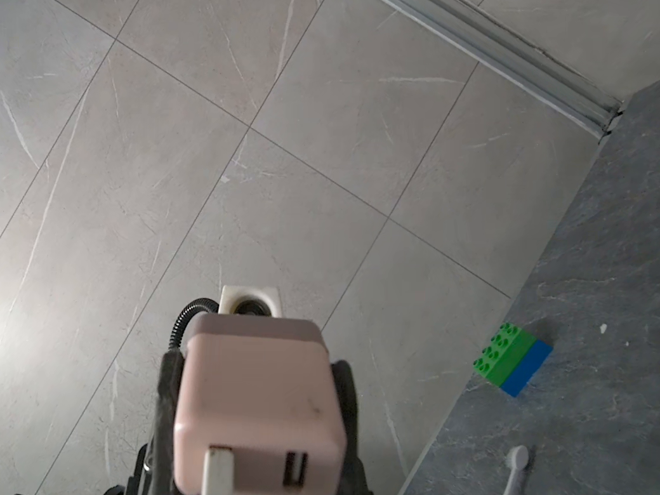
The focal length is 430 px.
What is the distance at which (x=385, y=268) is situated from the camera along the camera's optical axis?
0.691m

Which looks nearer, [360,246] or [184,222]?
[184,222]

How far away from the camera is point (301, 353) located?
11.3 cm

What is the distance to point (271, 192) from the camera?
0.661 m

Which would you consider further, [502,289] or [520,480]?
[502,289]

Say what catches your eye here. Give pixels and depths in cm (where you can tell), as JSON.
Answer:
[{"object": "toy brick", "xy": [513, 359], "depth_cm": 52.3}, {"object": "white cable plug", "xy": [218, 473]}]

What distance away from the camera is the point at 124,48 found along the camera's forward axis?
0.629 m

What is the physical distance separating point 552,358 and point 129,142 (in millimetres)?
603

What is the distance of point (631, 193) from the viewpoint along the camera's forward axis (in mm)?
581

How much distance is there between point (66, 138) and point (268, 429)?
2.183ft

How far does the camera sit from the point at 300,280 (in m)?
0.658

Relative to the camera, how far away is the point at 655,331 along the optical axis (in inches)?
17.43

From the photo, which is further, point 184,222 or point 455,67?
point 455,67

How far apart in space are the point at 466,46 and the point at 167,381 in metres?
0.758

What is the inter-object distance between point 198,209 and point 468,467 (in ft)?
1.532

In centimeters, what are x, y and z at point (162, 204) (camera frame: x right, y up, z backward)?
(-25.8, 6.3, -61.7)

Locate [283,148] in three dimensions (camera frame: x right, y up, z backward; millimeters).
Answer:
(-78, 142, -673)

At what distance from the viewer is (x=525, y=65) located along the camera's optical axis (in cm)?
74.8
